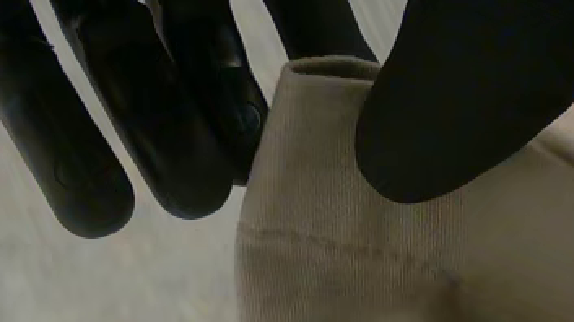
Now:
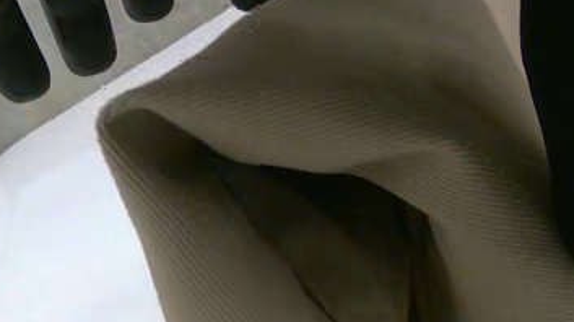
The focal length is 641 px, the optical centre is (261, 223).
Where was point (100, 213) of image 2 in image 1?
out of view
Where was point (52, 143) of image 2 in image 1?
out of view
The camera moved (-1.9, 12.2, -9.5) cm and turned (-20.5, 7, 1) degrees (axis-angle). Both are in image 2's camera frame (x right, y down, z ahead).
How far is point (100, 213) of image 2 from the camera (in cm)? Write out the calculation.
Same point in image 1: out of view, so can't triangulate
Estimated depth: about 47.9 cm
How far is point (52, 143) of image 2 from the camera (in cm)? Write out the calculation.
Same point in image 1: out of view, so can't triangulate
Estimated depth: about 66.2 cm
